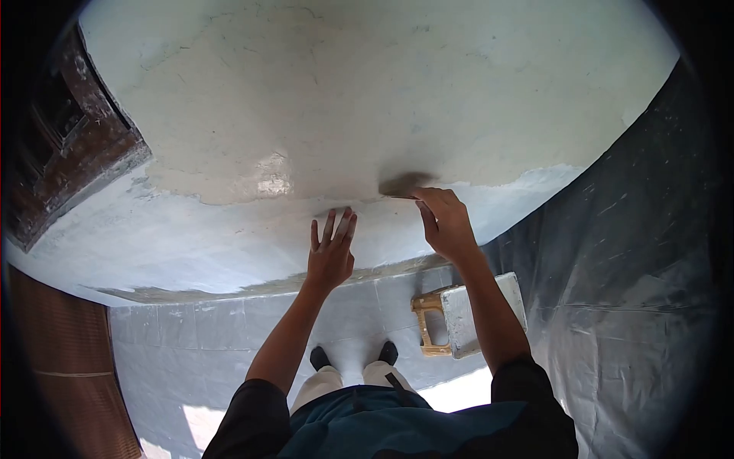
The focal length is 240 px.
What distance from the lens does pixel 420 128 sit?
0.871 ft

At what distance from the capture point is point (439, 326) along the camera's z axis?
1166mm

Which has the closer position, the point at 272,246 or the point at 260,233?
the point at 260,233

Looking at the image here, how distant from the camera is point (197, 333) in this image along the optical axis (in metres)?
1.145

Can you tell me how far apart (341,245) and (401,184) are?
16.2 centimetres

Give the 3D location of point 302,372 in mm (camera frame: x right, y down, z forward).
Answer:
(-359, 766, 1119)

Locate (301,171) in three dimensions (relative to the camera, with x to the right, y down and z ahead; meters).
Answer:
(-0.091, -0.088, 0.309)

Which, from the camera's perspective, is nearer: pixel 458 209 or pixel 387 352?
pixel 458 209

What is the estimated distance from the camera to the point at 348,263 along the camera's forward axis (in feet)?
1.577

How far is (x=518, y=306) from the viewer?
2.681 feet

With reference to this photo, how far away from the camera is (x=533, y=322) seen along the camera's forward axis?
0.868 meters

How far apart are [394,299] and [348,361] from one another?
0.442 meters

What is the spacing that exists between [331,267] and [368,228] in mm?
151

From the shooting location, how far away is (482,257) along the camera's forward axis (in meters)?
0.326

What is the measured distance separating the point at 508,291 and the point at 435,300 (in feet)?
1.159

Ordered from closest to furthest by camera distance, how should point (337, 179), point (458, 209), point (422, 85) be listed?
1. point (422, 85)
2. point (458, 209)
3. point (337, 179)

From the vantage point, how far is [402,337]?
1.226 metres

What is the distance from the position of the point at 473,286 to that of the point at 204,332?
1.547 meters

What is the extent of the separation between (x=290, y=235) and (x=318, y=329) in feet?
2.971

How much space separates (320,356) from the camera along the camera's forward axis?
3.772ft

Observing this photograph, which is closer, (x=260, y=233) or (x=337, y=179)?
(x=337, y=179)

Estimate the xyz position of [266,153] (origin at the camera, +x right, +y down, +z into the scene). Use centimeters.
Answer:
(-12.0, -9.9, 25.3)

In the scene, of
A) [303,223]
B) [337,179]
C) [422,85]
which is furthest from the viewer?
[303,223]
